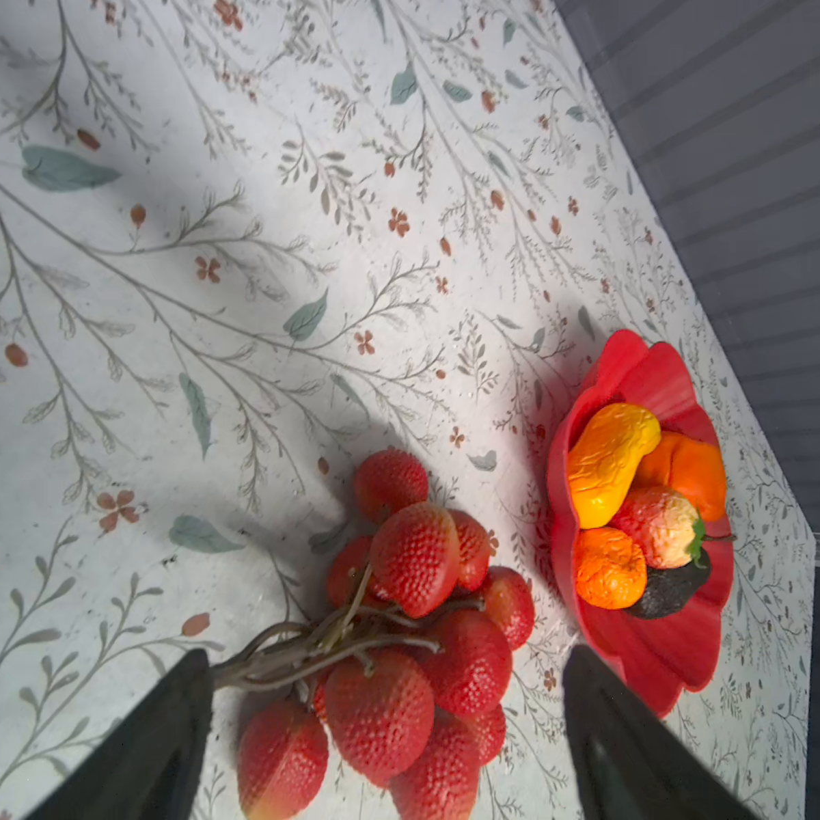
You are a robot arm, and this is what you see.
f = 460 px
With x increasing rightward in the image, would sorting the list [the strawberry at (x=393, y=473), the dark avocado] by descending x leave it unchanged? no
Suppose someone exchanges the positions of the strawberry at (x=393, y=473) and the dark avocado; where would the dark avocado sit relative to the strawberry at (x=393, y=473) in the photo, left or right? left
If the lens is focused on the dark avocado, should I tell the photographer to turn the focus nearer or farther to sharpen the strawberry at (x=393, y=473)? nearer
